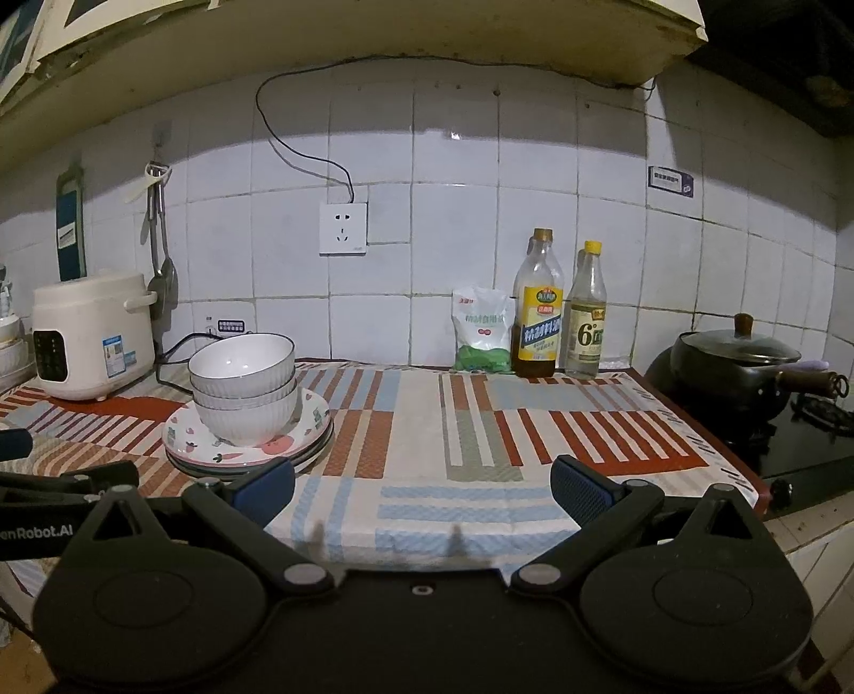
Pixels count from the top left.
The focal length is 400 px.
length of the yellow-labelled bottle at (538, 290) (centimeters): 26.1
the top bowl at (235, 355) distance to camera (centimeters): 43.1
the yellow-labelled bottle at (538, 290) depth from viewpoint (centimeters): 64.1
